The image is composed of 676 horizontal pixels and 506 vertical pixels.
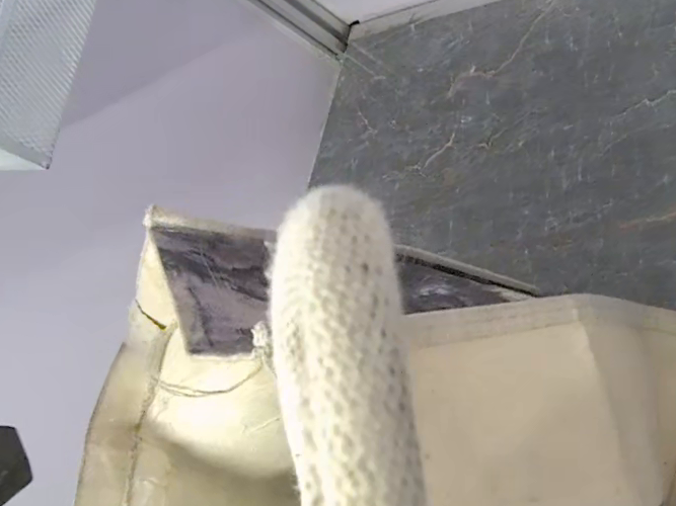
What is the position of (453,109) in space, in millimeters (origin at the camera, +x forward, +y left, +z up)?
(636, -109, 120)

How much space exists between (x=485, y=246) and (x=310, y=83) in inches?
15.22

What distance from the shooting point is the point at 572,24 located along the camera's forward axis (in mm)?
555

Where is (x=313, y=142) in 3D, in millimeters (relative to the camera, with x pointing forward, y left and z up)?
(870, 24, 124)

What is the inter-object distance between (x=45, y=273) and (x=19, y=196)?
70 millimetres

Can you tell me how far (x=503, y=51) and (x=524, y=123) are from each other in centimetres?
8.0

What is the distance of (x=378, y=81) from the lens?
0.745m

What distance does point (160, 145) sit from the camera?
756 millimetres

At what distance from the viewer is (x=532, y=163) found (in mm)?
543

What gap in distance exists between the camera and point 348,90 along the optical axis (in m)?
0.784

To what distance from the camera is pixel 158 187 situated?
0.756 m

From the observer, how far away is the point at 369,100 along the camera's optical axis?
74.8cm

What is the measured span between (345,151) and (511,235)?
267 millimetres

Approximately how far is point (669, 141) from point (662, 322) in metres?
0.141

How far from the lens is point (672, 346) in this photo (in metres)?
0.369

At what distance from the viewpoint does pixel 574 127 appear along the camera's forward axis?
520 millimetres

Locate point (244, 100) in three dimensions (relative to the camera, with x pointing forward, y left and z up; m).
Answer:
(0.810, 0.100, 0.157)
